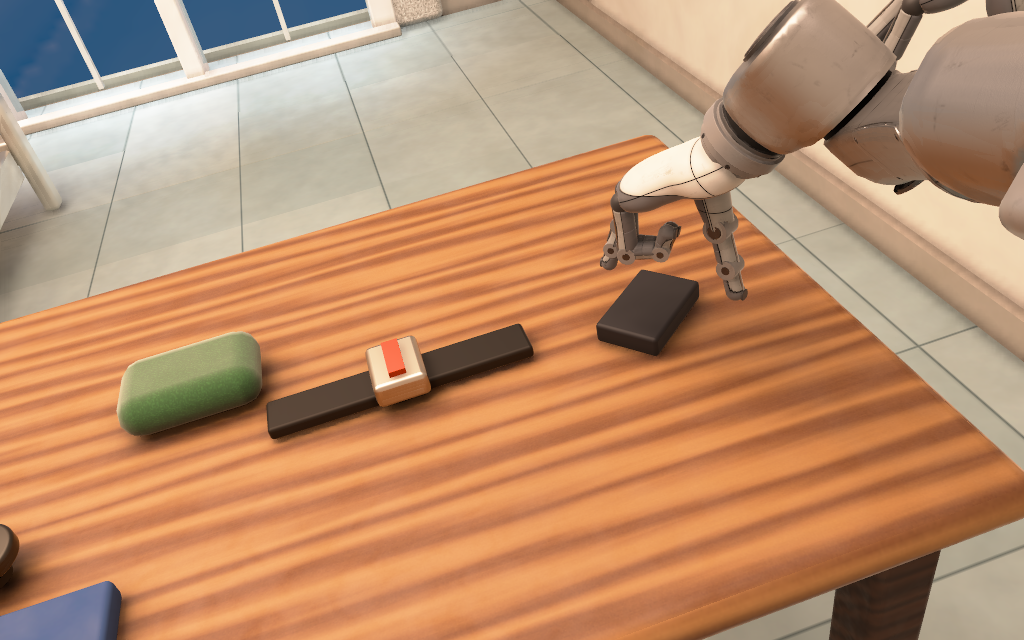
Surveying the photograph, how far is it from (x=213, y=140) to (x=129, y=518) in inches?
119.56

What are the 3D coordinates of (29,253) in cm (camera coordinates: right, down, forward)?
(-172.4, -23.8, 290.1)

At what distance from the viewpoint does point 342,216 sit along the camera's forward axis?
107.30 inches

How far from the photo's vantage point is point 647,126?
112.92 inches

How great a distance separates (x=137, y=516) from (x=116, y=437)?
0.122m

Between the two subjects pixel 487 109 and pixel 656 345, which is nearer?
pixel 656 345

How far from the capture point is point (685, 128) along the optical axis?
9.211 ft

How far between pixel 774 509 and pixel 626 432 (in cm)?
13.8

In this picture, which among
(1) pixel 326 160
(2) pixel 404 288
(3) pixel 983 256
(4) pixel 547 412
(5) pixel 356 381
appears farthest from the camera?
(1) pixel 326 160

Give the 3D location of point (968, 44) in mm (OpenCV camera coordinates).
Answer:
(172, -104, 306)

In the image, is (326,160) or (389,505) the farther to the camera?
(326,160)

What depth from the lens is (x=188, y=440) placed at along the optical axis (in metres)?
0.779

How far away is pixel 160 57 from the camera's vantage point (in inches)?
169.04

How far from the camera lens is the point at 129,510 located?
2.360 feet

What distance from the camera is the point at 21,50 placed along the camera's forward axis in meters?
4.097

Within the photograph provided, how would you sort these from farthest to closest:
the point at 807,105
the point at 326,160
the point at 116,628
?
1. the point at 326,160
2. the point at 116,628
3. the point at 807,105

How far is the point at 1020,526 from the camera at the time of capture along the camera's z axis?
4.660 feet

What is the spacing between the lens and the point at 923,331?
183.7 cm

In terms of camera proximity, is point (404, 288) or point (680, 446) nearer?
point (680, 446)

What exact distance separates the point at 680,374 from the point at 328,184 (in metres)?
2.403

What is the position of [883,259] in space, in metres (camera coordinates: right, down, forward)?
(0.944, -0.154, 2.064)

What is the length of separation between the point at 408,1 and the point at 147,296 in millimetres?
3507

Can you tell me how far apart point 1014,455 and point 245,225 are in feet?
7.625
